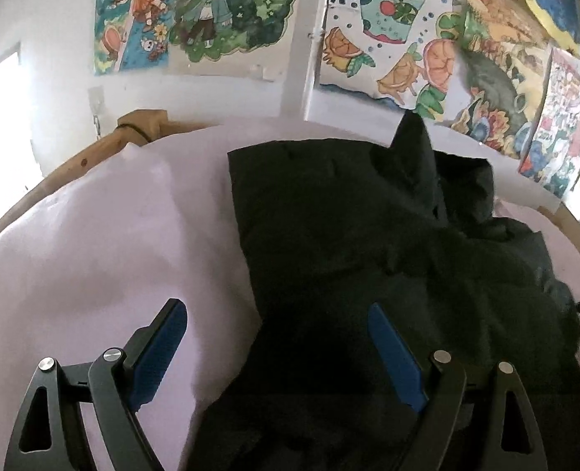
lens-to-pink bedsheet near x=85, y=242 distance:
160 millimetres
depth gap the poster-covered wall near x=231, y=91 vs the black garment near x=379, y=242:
237 millimetres
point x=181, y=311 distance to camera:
105 millimetres
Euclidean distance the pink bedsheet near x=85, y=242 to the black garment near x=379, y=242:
239 millimetres
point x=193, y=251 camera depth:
188 millimetres
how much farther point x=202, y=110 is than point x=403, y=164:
179 millimetres
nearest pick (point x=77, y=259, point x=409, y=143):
Point x=77, y=259
